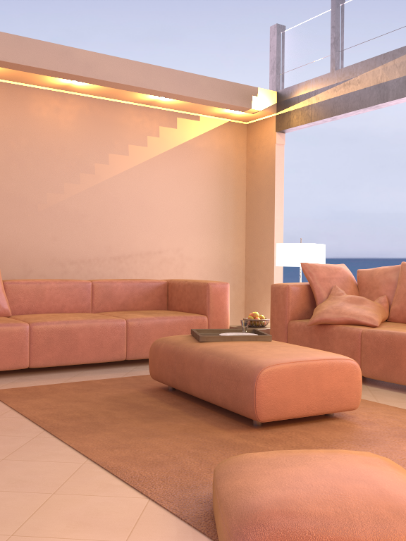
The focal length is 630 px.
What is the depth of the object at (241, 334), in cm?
385.8
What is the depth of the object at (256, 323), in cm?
549.7
